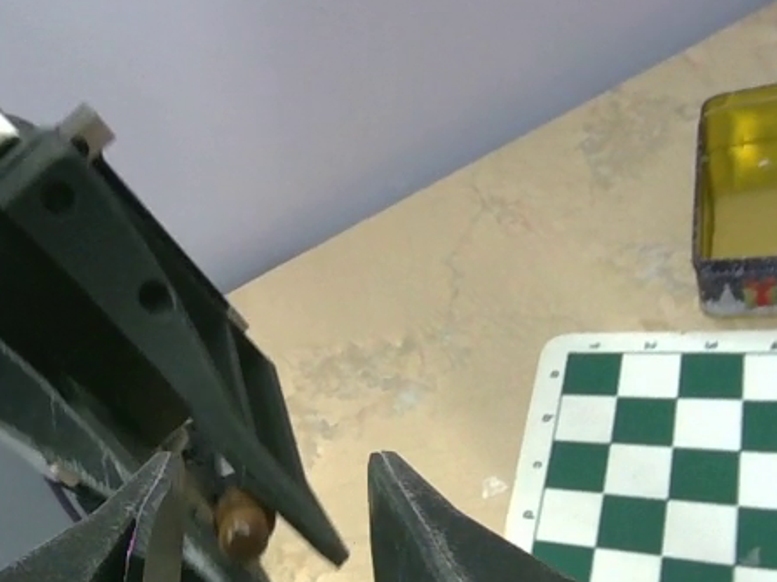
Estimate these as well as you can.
How far is the board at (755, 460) from where the fingertips are?
A. 85.9 centimeters B. 40.8 centimeters C. 181.0 centimeters
Answer:
B
